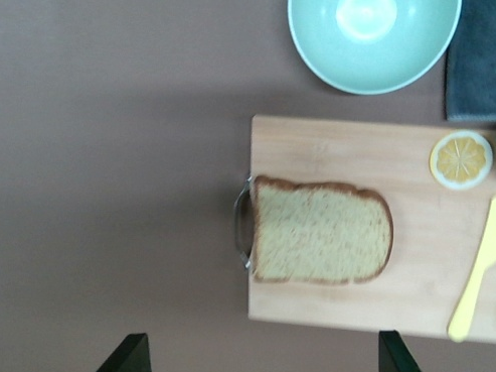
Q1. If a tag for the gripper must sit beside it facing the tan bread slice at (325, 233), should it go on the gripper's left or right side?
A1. Right

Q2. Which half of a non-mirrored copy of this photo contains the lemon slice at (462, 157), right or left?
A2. Right

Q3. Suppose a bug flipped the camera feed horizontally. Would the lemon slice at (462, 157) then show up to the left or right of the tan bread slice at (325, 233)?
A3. Left

